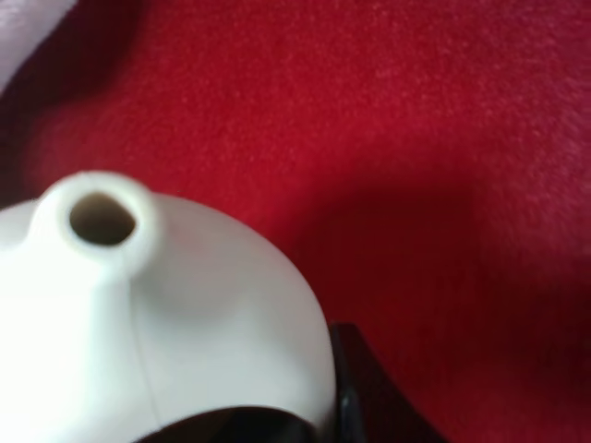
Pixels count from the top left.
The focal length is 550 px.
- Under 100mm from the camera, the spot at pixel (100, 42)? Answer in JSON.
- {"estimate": false}
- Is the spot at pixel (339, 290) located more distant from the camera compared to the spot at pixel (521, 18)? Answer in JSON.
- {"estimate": true}
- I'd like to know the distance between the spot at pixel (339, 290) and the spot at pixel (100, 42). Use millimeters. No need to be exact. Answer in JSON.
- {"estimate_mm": 109}
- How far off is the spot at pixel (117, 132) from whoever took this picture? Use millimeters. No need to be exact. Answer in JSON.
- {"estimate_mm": 177}
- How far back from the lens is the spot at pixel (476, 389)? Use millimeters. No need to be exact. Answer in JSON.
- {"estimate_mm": 199}
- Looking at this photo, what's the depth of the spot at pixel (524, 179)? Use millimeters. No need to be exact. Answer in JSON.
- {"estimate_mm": 177}
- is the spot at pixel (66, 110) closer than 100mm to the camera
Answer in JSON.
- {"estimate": false}
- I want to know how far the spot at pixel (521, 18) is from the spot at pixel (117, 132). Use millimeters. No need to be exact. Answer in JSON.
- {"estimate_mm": 126}
